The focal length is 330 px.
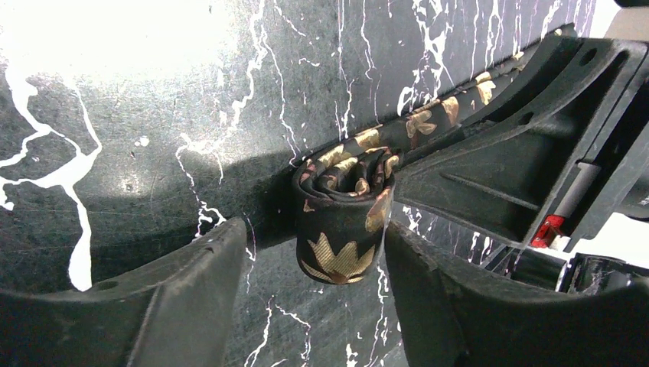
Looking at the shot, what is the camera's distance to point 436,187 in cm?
17.7

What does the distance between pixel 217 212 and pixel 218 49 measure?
0.066 meters

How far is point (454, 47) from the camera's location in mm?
249

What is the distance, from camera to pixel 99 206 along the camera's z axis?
11.1cm

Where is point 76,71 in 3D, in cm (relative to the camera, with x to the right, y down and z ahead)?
(-7.4, -3.5, 10.0)

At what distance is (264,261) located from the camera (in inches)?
6.50

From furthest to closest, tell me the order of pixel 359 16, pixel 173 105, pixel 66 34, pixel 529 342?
pixel 359 16, pixel 173 105, pixel 66 34, pixel 529 342

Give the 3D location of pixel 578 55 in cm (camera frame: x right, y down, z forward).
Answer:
(11.5, -5.8, 14.5)

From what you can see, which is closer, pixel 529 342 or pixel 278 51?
pixel 529 342

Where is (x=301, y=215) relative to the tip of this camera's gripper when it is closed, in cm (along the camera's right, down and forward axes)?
(-0.4, -0.6, -1.2)

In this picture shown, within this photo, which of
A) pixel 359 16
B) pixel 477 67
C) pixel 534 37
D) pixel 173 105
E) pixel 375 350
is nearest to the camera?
pixel 173 105

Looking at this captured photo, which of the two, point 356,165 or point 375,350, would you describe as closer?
point 356,165

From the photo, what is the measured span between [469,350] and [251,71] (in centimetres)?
12.5

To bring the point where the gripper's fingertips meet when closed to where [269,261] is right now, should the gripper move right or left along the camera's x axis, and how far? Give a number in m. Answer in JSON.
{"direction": "left", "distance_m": 0.023}

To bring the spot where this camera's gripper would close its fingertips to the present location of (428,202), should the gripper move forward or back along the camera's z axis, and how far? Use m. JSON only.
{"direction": "forward", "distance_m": 0.032}

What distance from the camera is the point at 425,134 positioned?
0.218 m

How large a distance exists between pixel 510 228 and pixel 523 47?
26.6 centimetres

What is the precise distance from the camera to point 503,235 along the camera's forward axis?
173 millimetres

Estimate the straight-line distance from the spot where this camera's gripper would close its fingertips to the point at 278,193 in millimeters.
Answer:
26

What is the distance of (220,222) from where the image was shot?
0.144m

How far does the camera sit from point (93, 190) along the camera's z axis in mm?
109

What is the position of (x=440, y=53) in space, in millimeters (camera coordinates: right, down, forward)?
(88, -96, 237)

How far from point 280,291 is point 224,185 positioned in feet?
0.230

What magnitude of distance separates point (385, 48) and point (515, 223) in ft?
0.400

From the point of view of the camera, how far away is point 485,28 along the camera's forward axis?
10.95 inches

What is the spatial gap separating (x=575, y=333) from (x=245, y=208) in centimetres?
12.8

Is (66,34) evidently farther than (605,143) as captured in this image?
No
